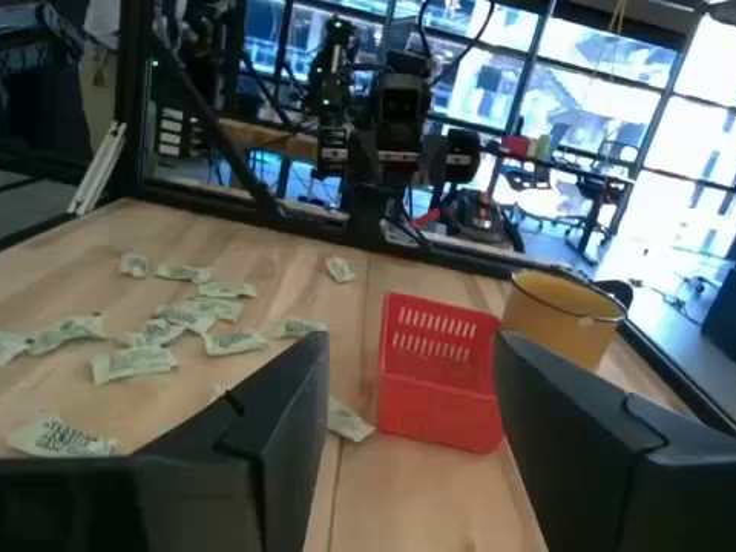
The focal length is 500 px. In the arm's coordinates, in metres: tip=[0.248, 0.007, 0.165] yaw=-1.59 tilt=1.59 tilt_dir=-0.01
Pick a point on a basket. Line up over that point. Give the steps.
Basket: at (436, 368)
Going straight down, the gripper lands: below the image
Error right in the image ≈ 0.079 m
Error up in the image ≈ 0.316 m
Image right, in the arm's axes = (cos(yaw), sin(yaw)) = (cos(-1.59), sin(-1.59)) = (-0.019, -1.000)
Image up, in the arm's axes = (-sin(yaw), cos(yaw)) = (1.000, -0.019)
Move = error right * image right + error up * image up = 0.079 * (-0.019, -1.000) + 0.316 * (1.000, -0.019) = (0.314, -0.085) m
New position = tip + move = (0.248, 0.007) + (0.314, -0.085) = (0.562, -0.078) m
Distance to move = sqrt(0.314^2 + (-0.085)^2) = 0.325 m
Lined up before moving (within 0.02 m)? 0.325 >= 0.02, so no
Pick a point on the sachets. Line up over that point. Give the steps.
Sachets: at (172, 331)
Going straight down, the gripper lands: below the image
Error right in the image ≈ -0.155 m
Error up in the image ≈ 0.283 m
Image right, in the arm's axes = (cos(yaw), sin(yaw)) = (cos(-1.59), sin(-1.59)) = (-0.019, -1.000)
Image up, in the arm's axes = (-sin(yaw), cos(yaw)) = (1.000, -0.019)
Move = error right * image right + error up * image up = -0.155 * (-0.019, -1.000) + 0.283 * (1.000, -0.019) = (0.286, 0.150) m
New position = tip + move = (0.248, 0.007) + (0.286, 0.150) = (0.534, 0.157) m
Distance to move = sqrt(0.286^2 + 0.150^2) = 0.323 m
Lined up before moving (within 0.02 m)? 0.323 >= 0.02, so no
